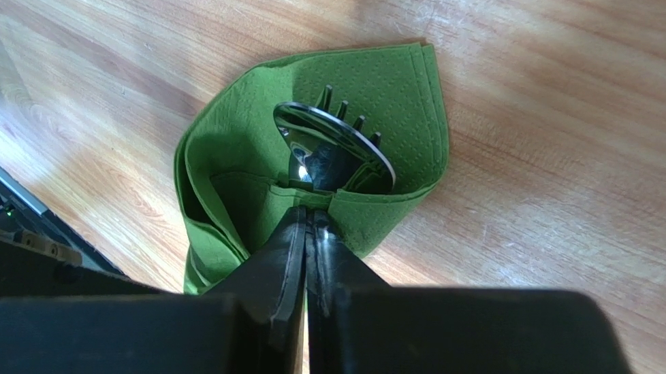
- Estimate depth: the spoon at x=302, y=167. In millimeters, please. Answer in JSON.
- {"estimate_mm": 138}
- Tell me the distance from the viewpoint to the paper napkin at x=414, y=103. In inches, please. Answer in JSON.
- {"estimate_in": 4.2}
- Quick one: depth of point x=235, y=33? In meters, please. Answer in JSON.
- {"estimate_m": 0.129}
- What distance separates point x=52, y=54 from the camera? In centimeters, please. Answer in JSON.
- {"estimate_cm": 21.7}
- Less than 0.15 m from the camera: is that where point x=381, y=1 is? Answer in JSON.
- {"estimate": true}
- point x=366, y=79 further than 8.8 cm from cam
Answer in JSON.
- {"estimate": true}
